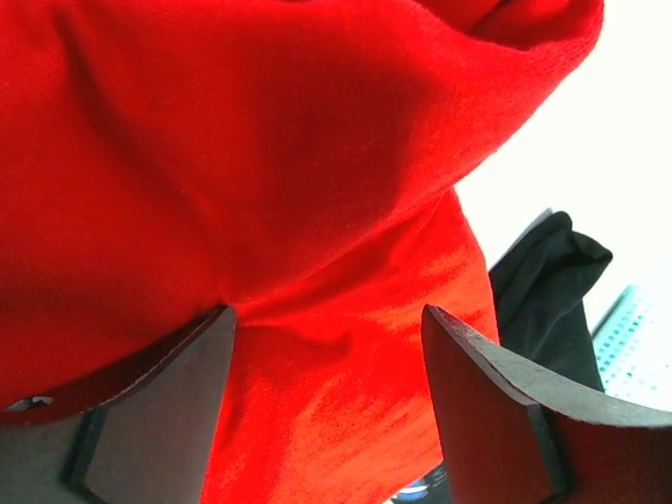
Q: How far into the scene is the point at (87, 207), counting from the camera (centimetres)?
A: approx. 10.8 centimetres
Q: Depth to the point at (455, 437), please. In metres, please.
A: approx. 0.112 metres
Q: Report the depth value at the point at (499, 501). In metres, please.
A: approx. 0.082 metres
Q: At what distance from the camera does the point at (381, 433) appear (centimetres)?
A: approx. 18.7 centimetres
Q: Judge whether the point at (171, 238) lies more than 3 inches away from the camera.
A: yep
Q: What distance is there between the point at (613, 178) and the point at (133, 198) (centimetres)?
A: approx. 30.4 centimetres
